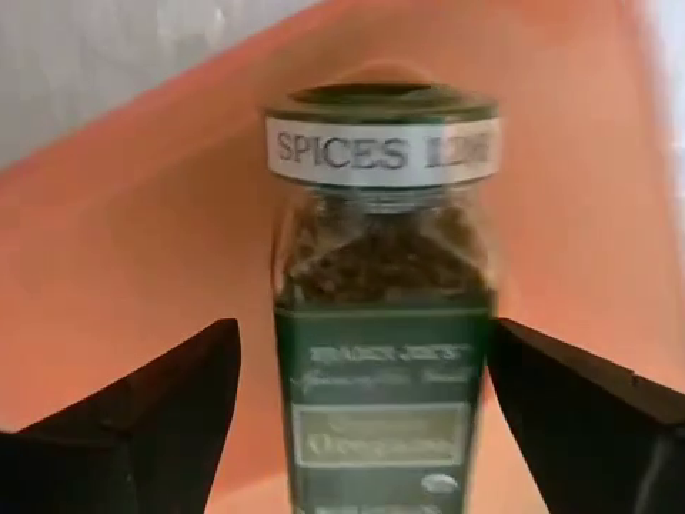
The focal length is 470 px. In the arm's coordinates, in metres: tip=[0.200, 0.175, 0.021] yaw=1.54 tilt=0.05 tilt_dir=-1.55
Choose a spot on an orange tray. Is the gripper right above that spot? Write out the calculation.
Orange tray: at (117, 244)
Going straight down, the gripper lands at: (368, 337)
Error right in the image ≈ -0.073 m
Error up in the image ≈ 0.011 m
Image right, in the arm's axes = (cos(yaw), sin(yaw)) = (cos(1.54), sin(1.54)) = (0.031, 1.000)
Image up, in the arm's axes = (-sin(yaw), cos(yaw)) = (-1.000, 0.031)
Move = error right × image right + error up × image up = -0.073 × (0.031, 1.000) + 0.011 × (-1.000, 0.031) = (-0.013, -0.073) m
Target = tip + move = (0.200, 0.175) + (-0.013, -0.073) = (0.187, 0.102) m
Distance to move = √((-0.013)² + (-0.073)²) = 0.074 m
Lined up (within 0.02 m)? 0.074 ≥ 0.02, so no
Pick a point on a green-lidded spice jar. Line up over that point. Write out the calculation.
Green-lidded spice jar: at (381, 271)
Going straight down, the gripper lands at: (368, 337)
Error right in the image ≈ 0.001 m
Error up in the image ≈ 0.023 m
Image right, in the arm's axes = (cos(yaw), sin(yaw)) = (cos(1.54), sin(1.54)) = (0.031, 1.000)
Image up, in the arm's axes = (-sin(yaw), cos(yaw)) = (-1.000, 0.031)
Move = error right × image right + error up × image up = 0.001 × (0.031, 1.000) + 0.023 × (-1.000, 0.031) = (-0.023, 0.002) m
Target = tip + move = (0.200, 0.175) + (-0.023, 0.002) = (0.177, 0.177) m
Distance to move = √((-0.023)² + 0.002²) = 0.023 m
Lined up before the move (within 0.02 m)? 0.023 ≥ 0.02, so no
